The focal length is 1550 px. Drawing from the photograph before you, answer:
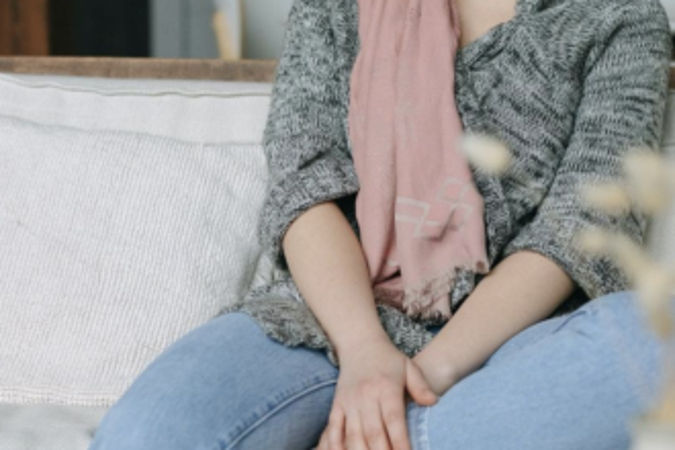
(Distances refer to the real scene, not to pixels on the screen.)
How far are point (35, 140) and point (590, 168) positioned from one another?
0.72m

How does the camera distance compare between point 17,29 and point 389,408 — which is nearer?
point 389,408

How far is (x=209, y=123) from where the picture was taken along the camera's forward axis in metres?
2.13

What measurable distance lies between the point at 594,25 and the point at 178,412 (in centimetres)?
69

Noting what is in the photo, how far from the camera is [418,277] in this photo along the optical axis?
174cm

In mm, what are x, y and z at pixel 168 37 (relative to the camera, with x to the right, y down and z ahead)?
(-621, -692, 5788)

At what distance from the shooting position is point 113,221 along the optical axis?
192 cm

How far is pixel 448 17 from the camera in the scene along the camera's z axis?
72.2 inches

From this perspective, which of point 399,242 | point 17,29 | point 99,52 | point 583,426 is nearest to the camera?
point 583,426

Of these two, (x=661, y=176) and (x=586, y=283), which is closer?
(x=661, y=176)

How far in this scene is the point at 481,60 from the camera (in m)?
1.84

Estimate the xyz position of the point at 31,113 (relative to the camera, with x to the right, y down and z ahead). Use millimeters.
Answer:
(-423, -155, 2190)

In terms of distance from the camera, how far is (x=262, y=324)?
1.69m

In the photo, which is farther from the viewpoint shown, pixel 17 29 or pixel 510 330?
pixel 17 29

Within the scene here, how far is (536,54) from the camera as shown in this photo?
5.91 ft

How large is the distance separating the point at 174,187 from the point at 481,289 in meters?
0.46

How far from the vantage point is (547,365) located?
1.50 meters

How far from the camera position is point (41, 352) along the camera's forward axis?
1.86m

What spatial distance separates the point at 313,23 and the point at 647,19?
404 millimetres

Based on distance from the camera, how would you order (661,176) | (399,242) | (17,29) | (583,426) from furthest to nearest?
(17,29) > (399,242) > (583,426) > (661,176)

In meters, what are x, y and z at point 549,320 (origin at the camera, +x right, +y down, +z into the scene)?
(0.23, 0.10, 1.67)

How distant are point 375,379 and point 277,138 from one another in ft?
1.31

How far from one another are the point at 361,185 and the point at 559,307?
267mm
